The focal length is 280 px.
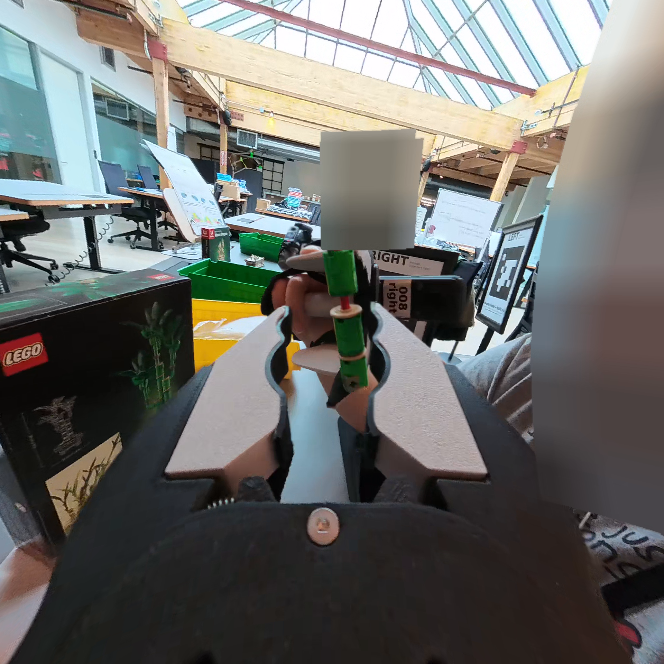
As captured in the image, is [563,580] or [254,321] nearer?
[563,580]

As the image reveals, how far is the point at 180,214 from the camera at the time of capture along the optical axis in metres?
1.20

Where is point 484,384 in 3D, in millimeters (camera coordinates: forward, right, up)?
(376, 206, -70)

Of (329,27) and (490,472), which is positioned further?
(329,27)

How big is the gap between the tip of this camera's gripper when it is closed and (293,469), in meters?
0.36

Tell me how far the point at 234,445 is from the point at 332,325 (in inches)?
7.88

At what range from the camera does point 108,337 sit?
0.26 metres

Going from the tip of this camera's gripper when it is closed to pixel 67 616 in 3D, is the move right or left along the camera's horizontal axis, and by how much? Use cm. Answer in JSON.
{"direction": "left", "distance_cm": 4.1}

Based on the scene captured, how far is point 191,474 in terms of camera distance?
0.06m

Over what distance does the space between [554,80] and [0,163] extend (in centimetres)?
888.3

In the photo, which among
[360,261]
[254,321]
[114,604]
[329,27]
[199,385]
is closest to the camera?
[114,604]

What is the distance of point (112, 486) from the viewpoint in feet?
0.20

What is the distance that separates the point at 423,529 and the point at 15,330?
0.904ft

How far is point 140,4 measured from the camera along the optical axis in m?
4.17

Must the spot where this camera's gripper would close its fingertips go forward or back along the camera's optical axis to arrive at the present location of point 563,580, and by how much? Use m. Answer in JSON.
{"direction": "back", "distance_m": 0.106}

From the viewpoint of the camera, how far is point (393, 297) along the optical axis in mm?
289

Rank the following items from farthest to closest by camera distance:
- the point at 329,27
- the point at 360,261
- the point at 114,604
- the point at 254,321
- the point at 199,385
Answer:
the point at 329,27, the point at 254,321, the point at 360,261, the point at 199,385, the point at 114,604

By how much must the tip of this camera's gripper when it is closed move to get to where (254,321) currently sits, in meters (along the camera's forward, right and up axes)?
(0.544, -0.193, 0.013)

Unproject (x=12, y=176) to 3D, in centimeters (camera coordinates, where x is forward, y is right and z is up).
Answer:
(409.4, -469.9, 228.0)

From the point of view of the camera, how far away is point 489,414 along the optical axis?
76 millimetres

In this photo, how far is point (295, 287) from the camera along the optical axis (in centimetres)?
24.9

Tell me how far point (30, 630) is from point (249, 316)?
710 mm

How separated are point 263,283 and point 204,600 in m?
1.02

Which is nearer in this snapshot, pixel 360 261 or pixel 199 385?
pixel 199 385

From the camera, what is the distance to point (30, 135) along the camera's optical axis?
4.22 m

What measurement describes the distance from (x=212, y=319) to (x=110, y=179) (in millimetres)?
4378

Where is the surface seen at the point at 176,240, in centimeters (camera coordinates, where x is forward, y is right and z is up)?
(480.6, -268.8, 157.2)
